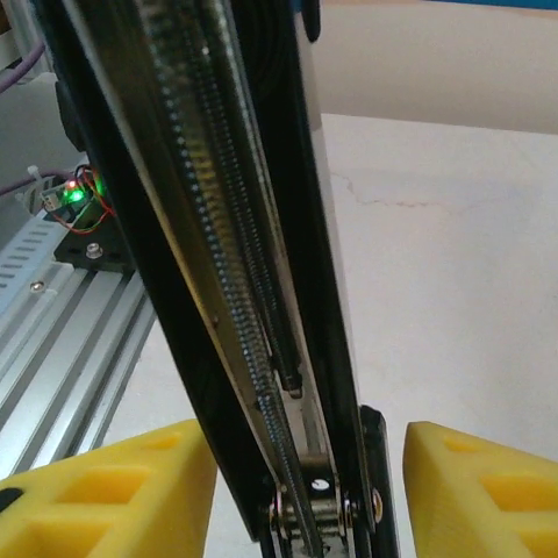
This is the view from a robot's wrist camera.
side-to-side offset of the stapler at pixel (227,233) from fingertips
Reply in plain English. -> Looks like 0.4 inches to the left.
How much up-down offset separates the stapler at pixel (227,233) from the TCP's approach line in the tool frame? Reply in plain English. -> The stapler at pixel (227,233) is 2.1 inches up.
